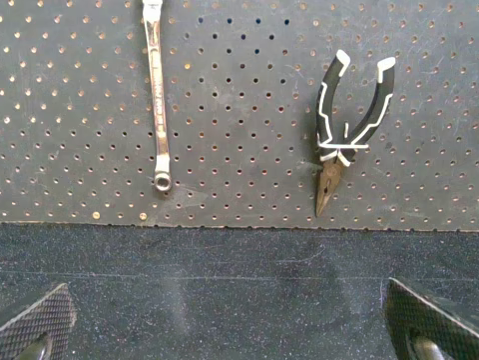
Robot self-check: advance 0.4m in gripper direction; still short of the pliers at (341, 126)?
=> no
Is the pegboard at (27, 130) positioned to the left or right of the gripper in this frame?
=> left
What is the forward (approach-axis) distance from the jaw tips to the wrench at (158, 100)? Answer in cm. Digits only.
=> 24
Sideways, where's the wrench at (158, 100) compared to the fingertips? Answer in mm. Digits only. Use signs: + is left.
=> +75
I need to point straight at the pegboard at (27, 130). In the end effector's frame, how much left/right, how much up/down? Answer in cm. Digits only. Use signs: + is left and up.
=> [+21, -3]
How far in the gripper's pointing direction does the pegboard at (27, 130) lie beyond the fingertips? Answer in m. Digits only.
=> 0.23
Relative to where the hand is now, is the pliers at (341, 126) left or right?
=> right
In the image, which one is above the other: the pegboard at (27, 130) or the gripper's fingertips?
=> the pegboard at (27, 130)
